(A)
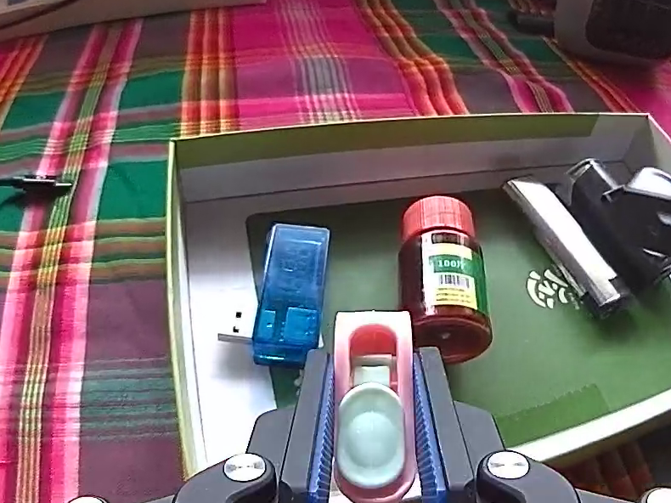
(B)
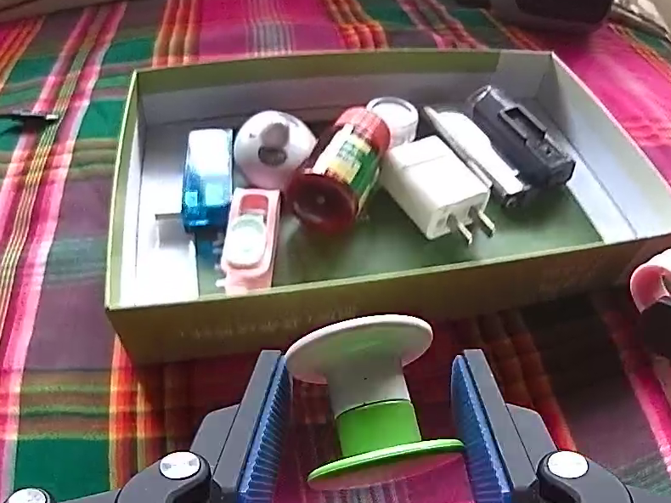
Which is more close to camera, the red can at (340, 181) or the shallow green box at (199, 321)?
shallow green box

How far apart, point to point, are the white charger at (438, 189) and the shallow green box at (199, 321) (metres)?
0.114

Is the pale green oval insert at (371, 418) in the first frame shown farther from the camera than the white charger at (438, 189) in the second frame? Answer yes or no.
no

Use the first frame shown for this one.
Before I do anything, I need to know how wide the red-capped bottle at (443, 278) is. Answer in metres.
0.029

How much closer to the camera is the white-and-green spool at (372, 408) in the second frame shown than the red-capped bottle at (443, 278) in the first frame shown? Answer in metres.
0.065

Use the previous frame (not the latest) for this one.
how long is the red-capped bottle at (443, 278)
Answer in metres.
0.063

